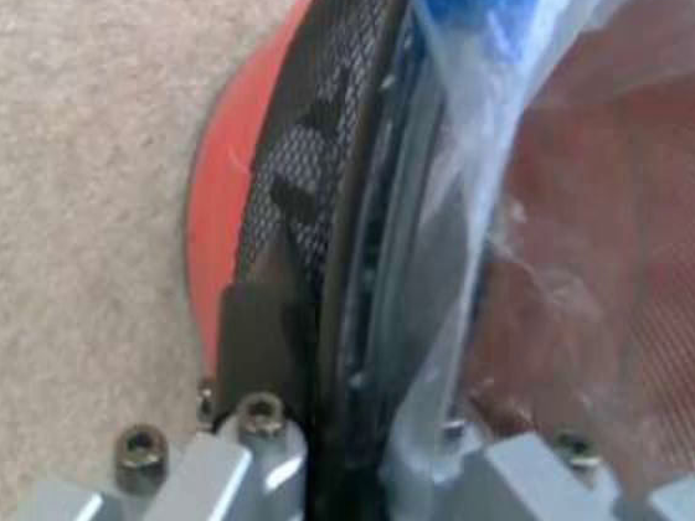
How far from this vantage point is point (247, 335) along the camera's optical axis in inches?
4.29

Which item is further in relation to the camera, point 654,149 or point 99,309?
point 99,309

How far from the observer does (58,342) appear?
1.027 ft

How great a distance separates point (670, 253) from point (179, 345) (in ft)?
0.781

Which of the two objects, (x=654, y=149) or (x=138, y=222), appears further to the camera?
(x=138, y=222)

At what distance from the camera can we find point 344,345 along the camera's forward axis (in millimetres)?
100

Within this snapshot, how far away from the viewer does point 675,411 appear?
0.737 ft

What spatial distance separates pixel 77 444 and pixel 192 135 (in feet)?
0.481

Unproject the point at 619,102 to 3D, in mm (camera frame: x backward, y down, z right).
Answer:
(-218, -40, 90)

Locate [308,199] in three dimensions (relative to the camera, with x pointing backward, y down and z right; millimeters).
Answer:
(-131, -10, -9)

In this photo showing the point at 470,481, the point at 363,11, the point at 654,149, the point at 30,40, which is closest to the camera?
the point at 470,481

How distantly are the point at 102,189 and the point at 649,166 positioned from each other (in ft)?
0.831

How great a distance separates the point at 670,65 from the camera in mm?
206

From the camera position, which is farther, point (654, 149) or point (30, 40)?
point (30, 40)

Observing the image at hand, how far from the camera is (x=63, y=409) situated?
1.038ft

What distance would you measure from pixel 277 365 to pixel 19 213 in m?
0.256

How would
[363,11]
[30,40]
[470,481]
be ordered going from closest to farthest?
[470,481], [363,11], [30,40]

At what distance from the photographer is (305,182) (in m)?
0.132

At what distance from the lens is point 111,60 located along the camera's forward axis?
0.311 meters

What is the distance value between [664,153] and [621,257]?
0.030m

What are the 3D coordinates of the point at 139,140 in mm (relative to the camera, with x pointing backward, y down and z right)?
(-321, -50, -115)

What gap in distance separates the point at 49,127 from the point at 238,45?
0.359ft

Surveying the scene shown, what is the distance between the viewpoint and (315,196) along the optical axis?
130mm
